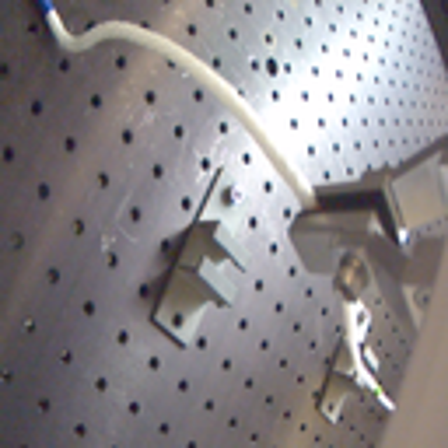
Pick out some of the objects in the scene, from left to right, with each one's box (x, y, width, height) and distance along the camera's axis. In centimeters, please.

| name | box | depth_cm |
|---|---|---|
| gray metal bracket | [154, 172, 94, 174] | 21.4 |
| gray metal bracket | [318, 336, 60, 88] | 31.4 |

